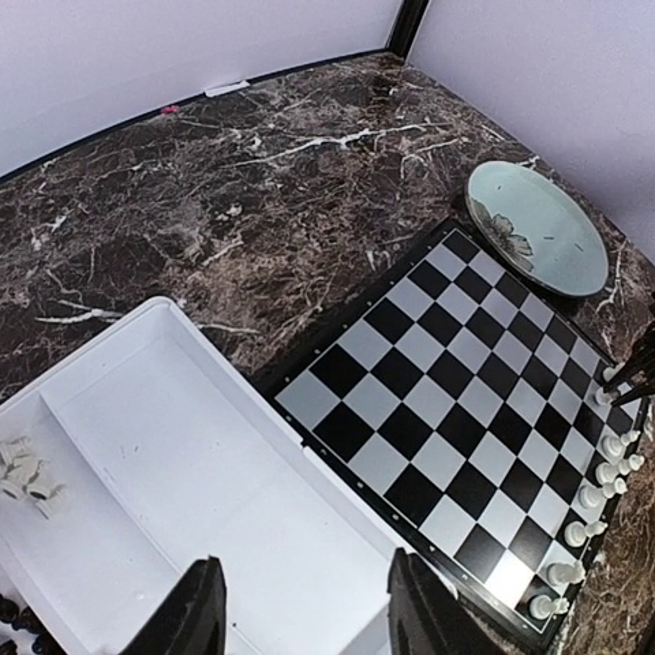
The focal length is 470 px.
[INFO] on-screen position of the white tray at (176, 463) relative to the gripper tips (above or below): above
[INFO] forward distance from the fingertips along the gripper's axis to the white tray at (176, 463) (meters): 0.16
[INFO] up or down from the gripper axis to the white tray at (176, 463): down
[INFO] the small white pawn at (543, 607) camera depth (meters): 0.25
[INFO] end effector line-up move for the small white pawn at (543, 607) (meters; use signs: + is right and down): [+0.17, +0.19]
